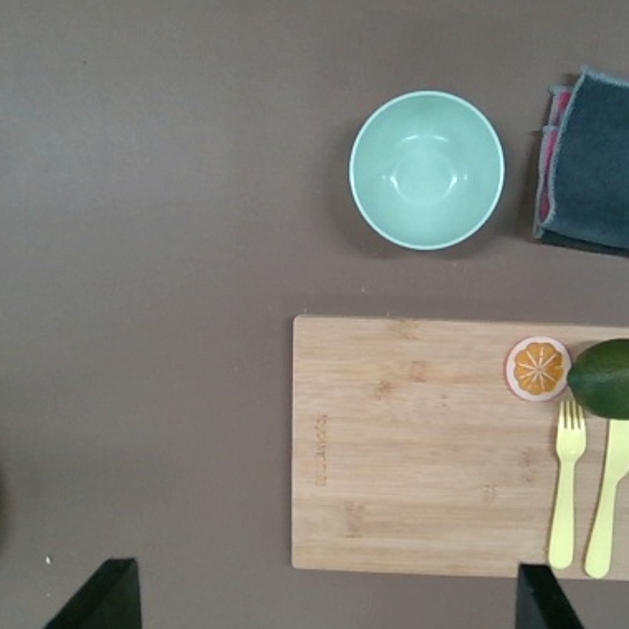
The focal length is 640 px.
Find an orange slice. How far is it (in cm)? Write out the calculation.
Pixel: (540, 360)
Endpoints: (529, 399), (545, 336)
Span in the image = sqrt((545 - 529)^2 + (399 - 336)^2) = 65 px
Real span: about 5.6 cm
Depth = focal length * real span / span in the image = 640 * 5.6 / 65 = 55.1 cm
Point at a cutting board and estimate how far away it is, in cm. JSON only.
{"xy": [426, 467], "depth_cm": 57.8}
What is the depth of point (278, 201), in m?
0.557
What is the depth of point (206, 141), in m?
0.550
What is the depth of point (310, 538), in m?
0.593
